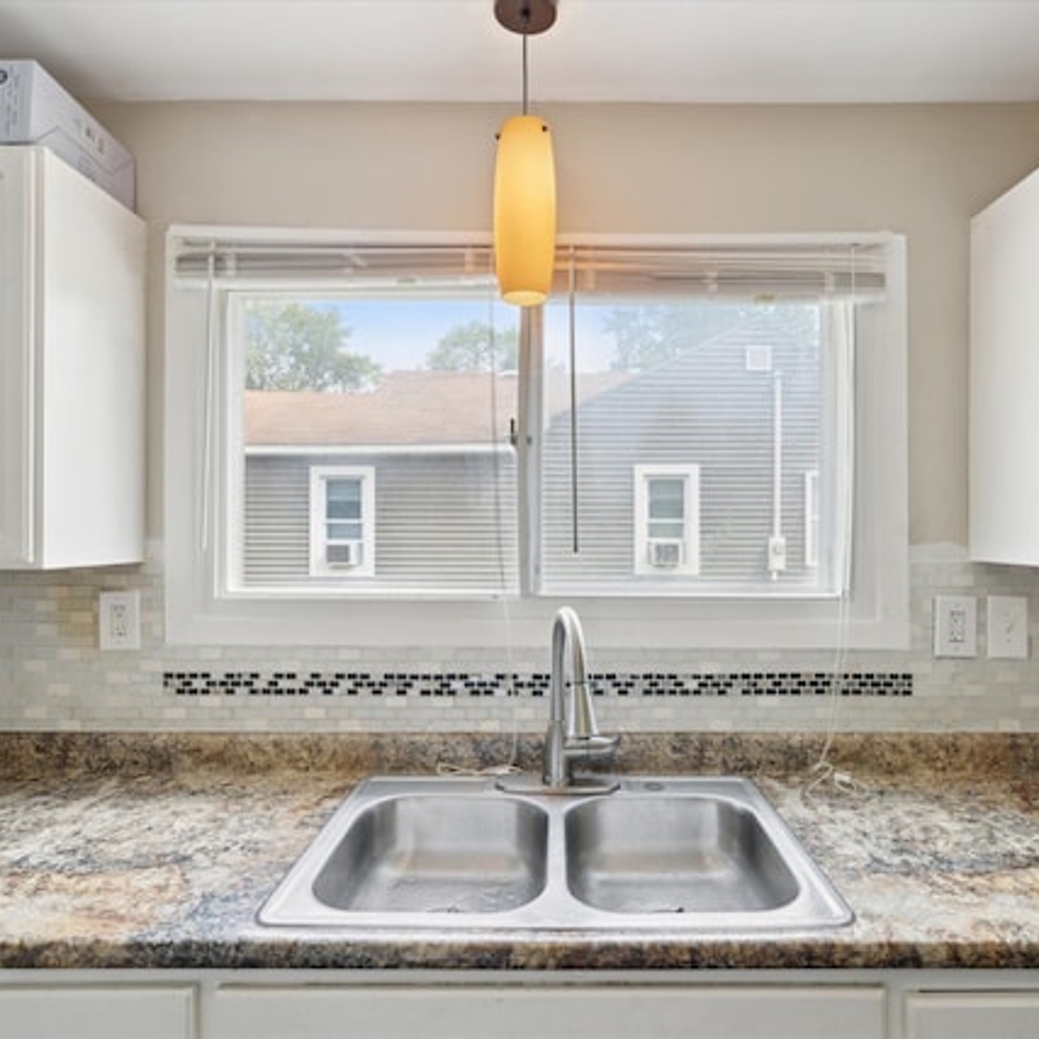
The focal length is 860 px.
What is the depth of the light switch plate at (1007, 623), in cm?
172.3
